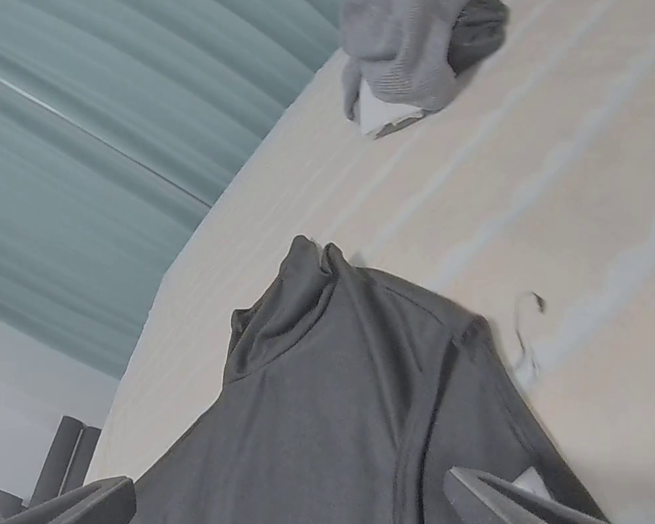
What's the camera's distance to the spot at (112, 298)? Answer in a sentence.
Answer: The spot at (112, 298) appears at a camera distance of 72 inches.
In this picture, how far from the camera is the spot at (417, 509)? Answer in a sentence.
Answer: Seen from the camera, the spot at (417, 509) lies at a depth of 5 inches.
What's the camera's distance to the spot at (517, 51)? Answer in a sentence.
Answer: The scene depth at the spot at (517, 51) is 10 inches.
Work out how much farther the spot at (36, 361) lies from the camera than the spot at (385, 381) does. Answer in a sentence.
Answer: From the viewpoint, the spot at (36, 361) is farther than the spot at (385, 381) by approximately 63 inches.
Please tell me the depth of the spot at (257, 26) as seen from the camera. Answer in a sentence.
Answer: Looking through the camera, the spot at (257, 26) is about 49 inches away.
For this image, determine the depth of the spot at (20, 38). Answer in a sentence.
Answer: Looking through the camera, the spot at (20, 38) is about 40 inches away.
